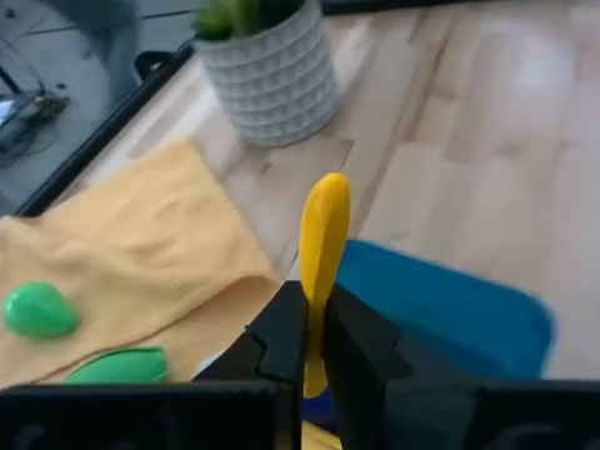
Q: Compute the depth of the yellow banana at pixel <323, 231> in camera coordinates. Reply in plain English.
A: I'd estimate 89 mm.
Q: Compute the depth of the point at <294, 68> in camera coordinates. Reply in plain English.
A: I'd estimate 384 mm.
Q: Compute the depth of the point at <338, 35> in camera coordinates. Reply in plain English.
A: I'd estimate 578 mm.
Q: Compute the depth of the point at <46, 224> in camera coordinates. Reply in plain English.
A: I'd estimate 462 mm.
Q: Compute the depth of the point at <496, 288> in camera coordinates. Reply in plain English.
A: I'd estimate 211 mm.
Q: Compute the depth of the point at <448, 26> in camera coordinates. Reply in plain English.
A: I'd estimate 517 mm.
